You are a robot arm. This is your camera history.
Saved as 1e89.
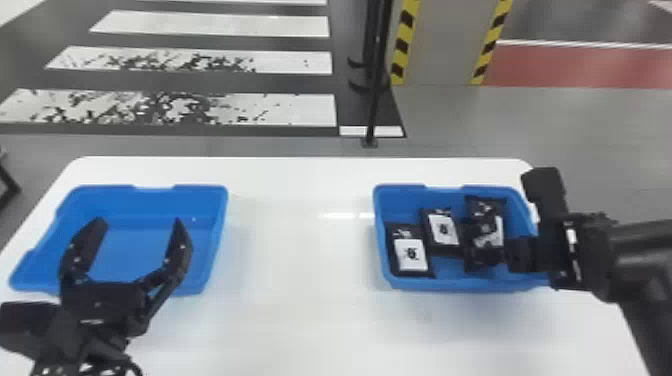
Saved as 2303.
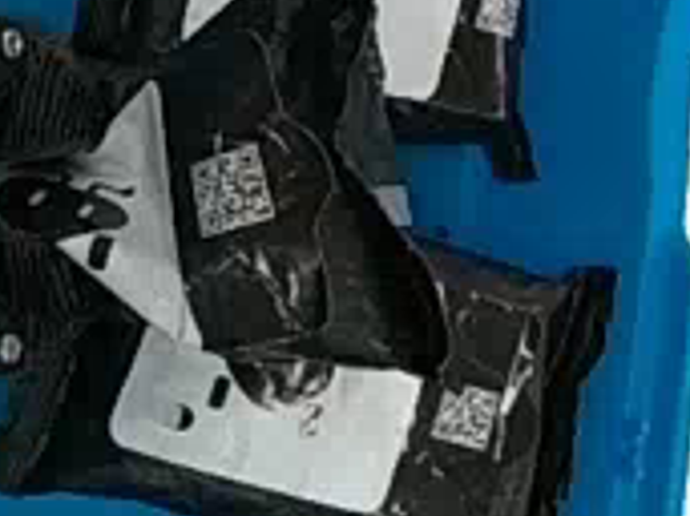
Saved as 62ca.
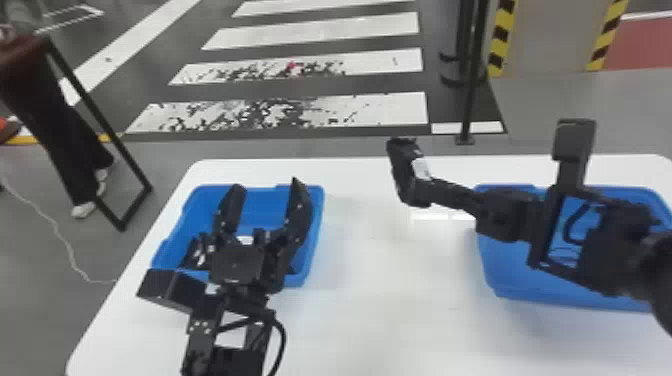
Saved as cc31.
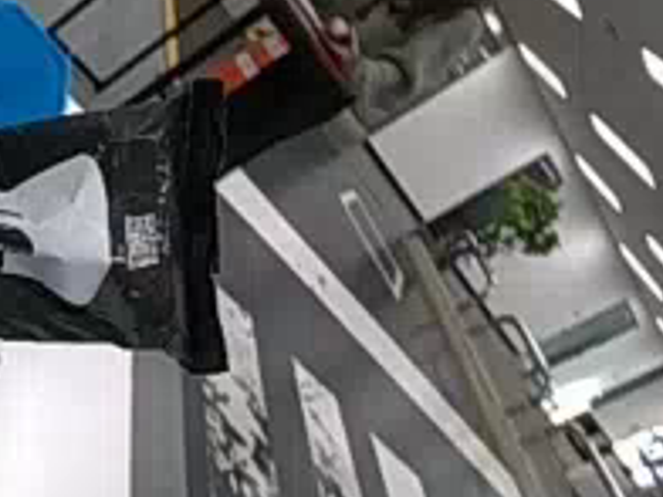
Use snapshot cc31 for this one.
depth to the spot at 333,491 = 114.4 in
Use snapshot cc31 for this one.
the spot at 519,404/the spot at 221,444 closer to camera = the spot at 221,444
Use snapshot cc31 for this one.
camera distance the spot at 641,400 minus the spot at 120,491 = 235.7 in
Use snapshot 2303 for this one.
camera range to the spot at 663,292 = 8.3 in
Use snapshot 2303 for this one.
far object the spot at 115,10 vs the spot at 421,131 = the spot at 421,131
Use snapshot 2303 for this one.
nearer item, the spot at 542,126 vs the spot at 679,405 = the spot at 679,405
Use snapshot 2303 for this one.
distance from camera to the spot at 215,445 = 7.3 in
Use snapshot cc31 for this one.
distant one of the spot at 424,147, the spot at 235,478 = the spot at 424,147
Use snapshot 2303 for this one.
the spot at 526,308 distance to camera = 8.2 in
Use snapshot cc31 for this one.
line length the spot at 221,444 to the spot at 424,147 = 193.6 in
